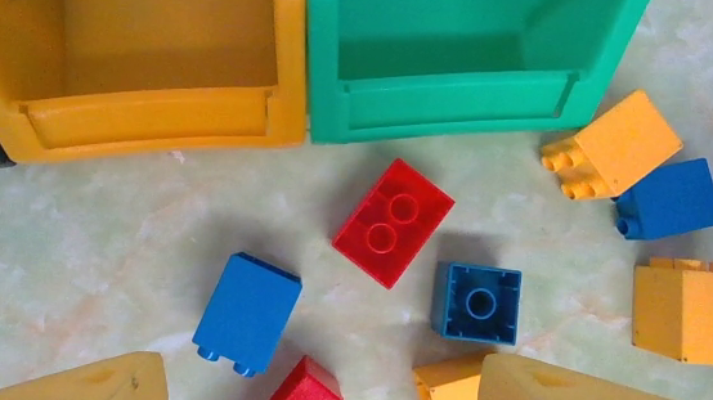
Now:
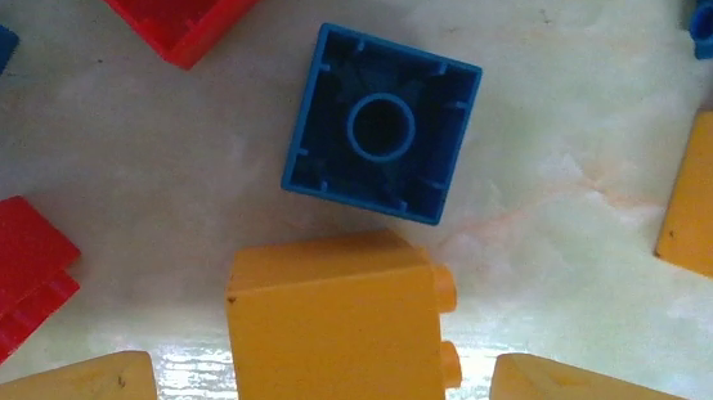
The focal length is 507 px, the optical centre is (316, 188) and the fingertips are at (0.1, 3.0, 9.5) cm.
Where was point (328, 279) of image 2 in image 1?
[473, 377]
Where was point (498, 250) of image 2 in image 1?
[546, 352]
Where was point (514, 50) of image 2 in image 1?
[533, 250]
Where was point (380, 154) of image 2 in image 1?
[483, 315]
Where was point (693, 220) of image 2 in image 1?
[646, 323]
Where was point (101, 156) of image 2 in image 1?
[341, 329]
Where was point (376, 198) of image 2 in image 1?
[484, 336]
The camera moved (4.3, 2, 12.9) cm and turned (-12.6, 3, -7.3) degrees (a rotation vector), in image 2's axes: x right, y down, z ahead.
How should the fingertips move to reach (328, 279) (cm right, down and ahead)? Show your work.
Match in image 1: (473, 377)
Lens distortion: small
With the camera's turn undone = (473, 377) rotated by (12.6, -3, 7.3) degrees = (420, 272)
Shift in x = 420 − 328 = 92 px
Pixels from centre = 420 − 316 = 104 px
Depth = (focal length × move right − pixels from centre × move ahead) ÷ shift = (507 × 4.3 − 104 × 12.9) ÷ 92 = (2180.1 − 1341.6) ÷ 92 = 838.5 ÷ 92 = 9.1 cm
Right of the camera = (x − centre x) × depth ÷ focal length = (328 − 316) × 9.1 ÷ 507 = 0.2 cm
Down from the camera = (y − centre y) × depth ÷ focal length = (279 − 188) × 9.1 ÷ 507 = 1.6 cm
From the fingertips = (right, down, depth) − fingertips = (0.2, 1.6, 9.1) − (0.1, 3.0, 9.5) = (0.1, -1.4, -0.4) cm
Would the fingertips close on that exact spot? maybe
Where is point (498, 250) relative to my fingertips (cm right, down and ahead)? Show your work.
Match in image 1: (546, 352)
Lens distortion: small
With the camera's turn undone = (546, 352) rotated by (12.6, -3, 7.3) degrees = (490, 257)
Shift in x = 490 − 498 = -8 px, too small to triangulate
Estimated depth ≈ 12.6 cm
Right of the camera = (x − centre x) × depth ÷ focal length = (498 − 316) × 12.6 ÷ 507 = 4.5 cm
Down from the camera = (y − centre y) × depth ÷ focal length = (250 − 188) × 12.6 ÷ 507 = 1.5 cm
From the fingertips = (right, down, depth) − fingertips = (4.5, 1.5, 12.6) − (0.1, 3.0, 9.5) = (4.4, -1.5, 3.1) cm
Would the fingertips close on that exact spot? no
